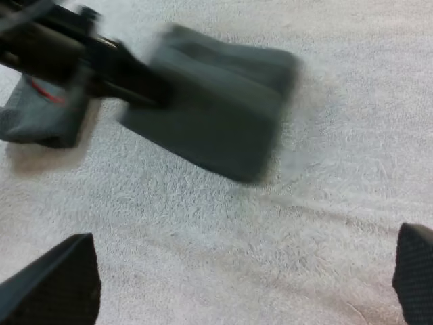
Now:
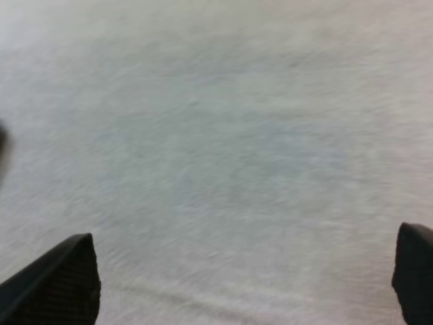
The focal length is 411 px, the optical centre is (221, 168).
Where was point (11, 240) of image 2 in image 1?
[111, 154]
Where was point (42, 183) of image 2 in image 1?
hidden
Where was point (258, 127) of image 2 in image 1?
[356, 45]
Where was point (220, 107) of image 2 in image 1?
[314, 28]
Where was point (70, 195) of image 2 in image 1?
hidden
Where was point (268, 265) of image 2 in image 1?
[366, 173]
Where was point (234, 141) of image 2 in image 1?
[330, 59]
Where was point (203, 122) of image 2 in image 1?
[297, 43]
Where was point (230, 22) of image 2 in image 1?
out of view
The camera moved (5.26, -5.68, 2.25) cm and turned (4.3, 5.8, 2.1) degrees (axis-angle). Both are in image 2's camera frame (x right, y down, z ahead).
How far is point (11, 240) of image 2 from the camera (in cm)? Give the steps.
Match in image 1: (111, 154)
Lens distortion: small
Corrected for the turn = (111, 154) rotated by (-4.3, -5.8, -2.1) degrees = (65, 190)
Disparity in x = 65 − 11 = 54 px
Pixels from centre = 65 − 221 = -156 px
Depth = (focal length × move right − pixels from centre × move ahead) / disparity = (411 × 5.26 − (-156) × 2.25) / 54 = (2161.86 − (-351)) / 54 = 2512.86 / 54 = 46.5 cm
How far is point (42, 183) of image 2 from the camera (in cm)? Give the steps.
Match in image 1: hidden, so can't triangulate
Estimated depth ≈ 49.6 cm
